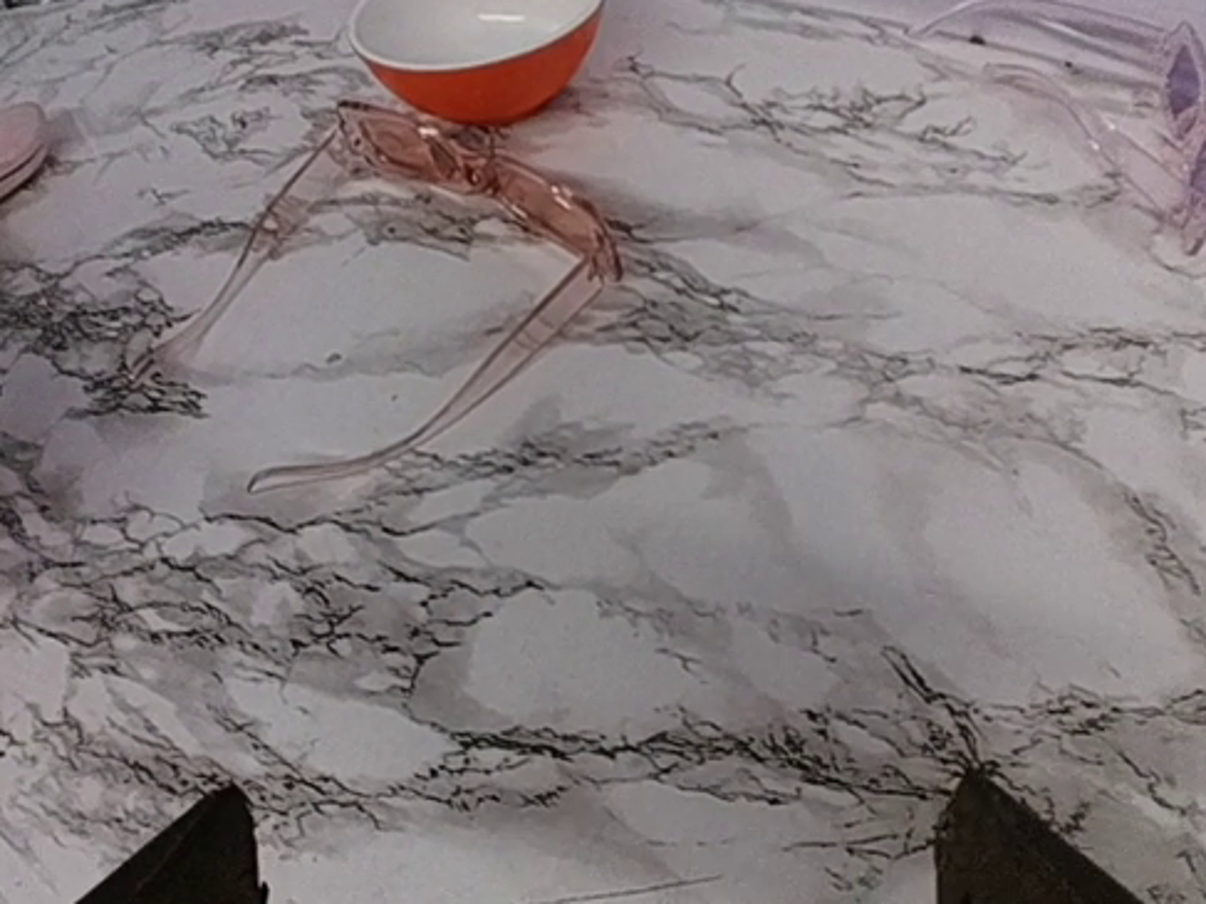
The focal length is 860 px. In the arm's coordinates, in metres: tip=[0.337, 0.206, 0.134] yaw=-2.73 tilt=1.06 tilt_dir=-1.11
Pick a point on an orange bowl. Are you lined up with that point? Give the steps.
Orange bowl: at (479, 28)
Going straight down, the gripper lands at: (638, 894)
Error right in the image ≈ -0.062 m
Error up in the image ≈ 0.368 m
Image right, in the arm's axes = (cos(yaw), sin(yaw)) = (cos(-2.73), sin(-2.73)) = (-0.916, -0.400)
Image up, in the arm's axes = (-sin(yaw), cos(yaw)) = (0.400, -0.916)
Move = error right * image right + error up * image up = -0.062 * (-0.916, -0.400) + 0.368 * (0.400, -0.916) = (0.204, -0.312) m
New position = tip + move = (0.337, 0.206) + (0.204, -0.312) = (0.541, -0.106) m
Length of the move = sqrt(0.204^2 + (-0.312)^2) = 0.373 m
Lined up (within 0.02 m)? 0.373 >= 0.02, so no
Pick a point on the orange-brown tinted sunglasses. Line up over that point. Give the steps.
Orange-brown tinted sunglasses: at (466, 174)
Going straight down, the gripper lands at: (638, 894)
Error right in the image ≈ -0.065 m
Error up in the image ≈ 0.284 m
Image right, in the arm's axes = (cos(yaw), sin(yaw)) = (cos(-2.73), sin(-2.73)) = (-0.916, -0.400)
Image up, in the arm's axes = (-sin(yaw), cos(yaw)) = (0.400, -0.916)
Move = error right * image right + error up * image up = -0.065 * (-0.916, -0.400) + 0.284 * (0.400, -0.916) = (0.173, -0.234) m
New position = tip + move = (0.337, 0.206) + (0.173, -0.234) = (0.510, -0.028) m
Length of the move = sqrt(0.173^2 + (-0.234)^2) = 0.291 m
Lined up before moving (within 0.02 m)? 0.291 >= 0.02, so no
